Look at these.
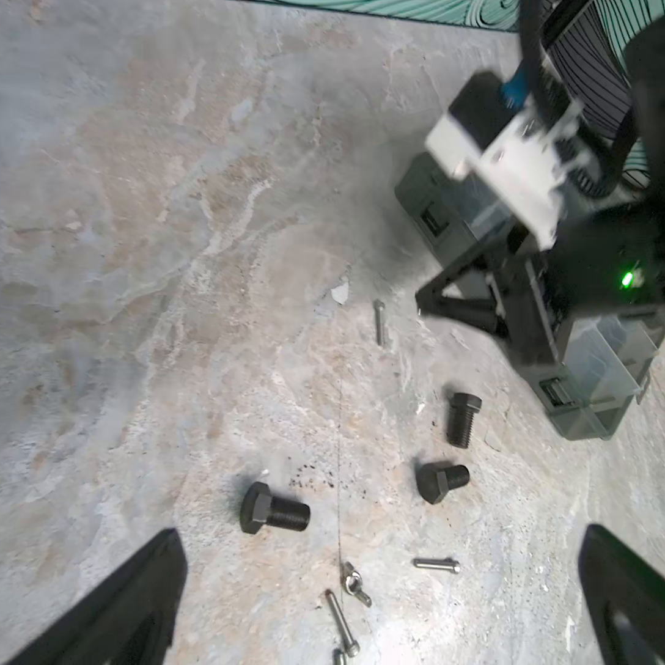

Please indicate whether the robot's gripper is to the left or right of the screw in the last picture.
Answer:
left
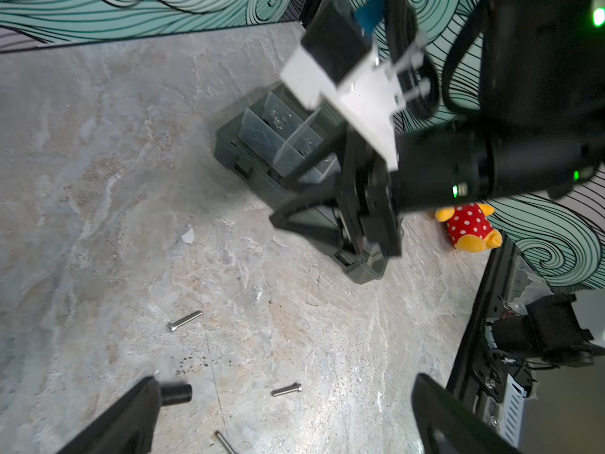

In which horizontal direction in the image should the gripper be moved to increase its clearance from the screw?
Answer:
right
